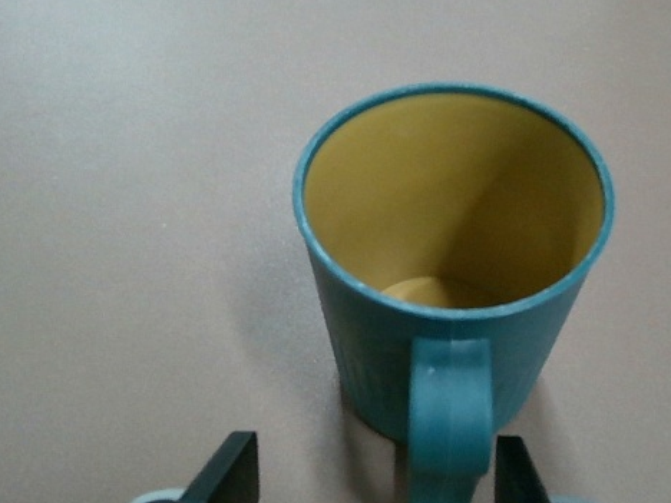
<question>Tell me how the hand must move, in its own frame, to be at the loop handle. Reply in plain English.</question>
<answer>Relative to the gripper's fingertips, the loop handle is positioned 18 millimetres to the right, 33 millimetres up and 44 millimetres back.</answer>
